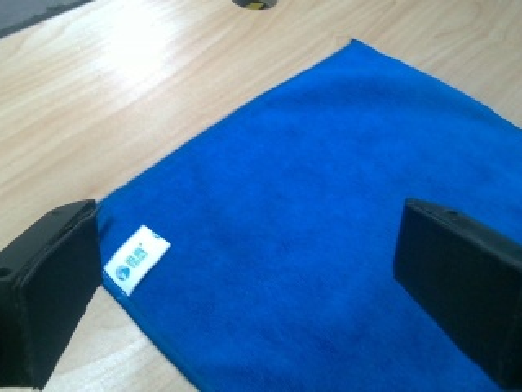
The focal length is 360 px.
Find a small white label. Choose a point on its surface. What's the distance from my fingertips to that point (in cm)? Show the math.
Where the fingertips would meet: at (239, 219), depth ~ 11.4 cm
Small white label: at (142, 249), depth ~ 19.7 cm
Forward = object depth - fingertip depth = 19.7 - 11.4 = 8.3 cm
Right of the fingertips ~ -4.7 cm
Down from the fingertips ~ 2.2 cm
Straight-line distance = sqrt(forward**2 + right**2 + down**2) = sqrt(8.3**2 + (-4.7)**2 + 2.2**2) = 9.8 cm
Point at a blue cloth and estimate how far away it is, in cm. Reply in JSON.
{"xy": [273, 306], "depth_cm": 18.6}
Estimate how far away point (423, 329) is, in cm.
18.4
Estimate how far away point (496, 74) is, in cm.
31.1
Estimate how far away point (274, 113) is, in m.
0.262
